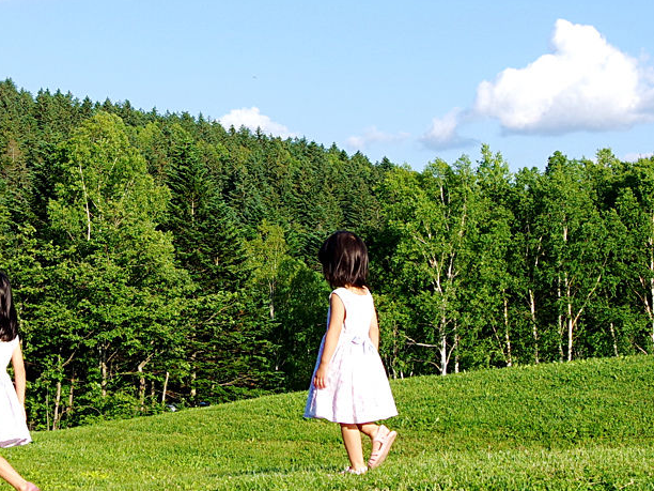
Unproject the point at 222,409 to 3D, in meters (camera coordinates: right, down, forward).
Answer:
(-3.00, 4.67, 29.55)

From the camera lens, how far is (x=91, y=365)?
54087mm

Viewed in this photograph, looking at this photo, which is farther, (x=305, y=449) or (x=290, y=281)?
(x=290, y=281)

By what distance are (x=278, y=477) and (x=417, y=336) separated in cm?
4746

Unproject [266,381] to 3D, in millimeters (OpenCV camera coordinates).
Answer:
(-3923, 8749, 66666)

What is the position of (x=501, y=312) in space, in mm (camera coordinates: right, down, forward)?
(10056, 3826, 58946)

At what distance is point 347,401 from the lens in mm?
10126

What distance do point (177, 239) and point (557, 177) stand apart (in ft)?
76.1

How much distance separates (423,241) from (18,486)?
1749 inches

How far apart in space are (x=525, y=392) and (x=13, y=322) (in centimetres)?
1916

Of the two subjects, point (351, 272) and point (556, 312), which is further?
point (556, 312)

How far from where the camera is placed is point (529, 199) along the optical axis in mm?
58418

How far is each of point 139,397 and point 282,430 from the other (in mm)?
28151

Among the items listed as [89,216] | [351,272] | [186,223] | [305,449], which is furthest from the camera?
[186,223]

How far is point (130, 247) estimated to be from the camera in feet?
168

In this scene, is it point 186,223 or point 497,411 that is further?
point 186,223

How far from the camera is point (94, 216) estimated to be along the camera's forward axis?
52575mm

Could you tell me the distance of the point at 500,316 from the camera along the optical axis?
5877 centimetres

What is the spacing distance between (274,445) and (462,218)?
33.1 m

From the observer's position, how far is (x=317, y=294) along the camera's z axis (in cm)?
6220

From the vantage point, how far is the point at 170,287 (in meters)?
52.9

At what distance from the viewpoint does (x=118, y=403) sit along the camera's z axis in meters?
51.3

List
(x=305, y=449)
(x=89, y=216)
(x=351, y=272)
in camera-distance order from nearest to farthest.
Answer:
(x=351, y=272) < (x=305, y=449) < (x=89, y=216)
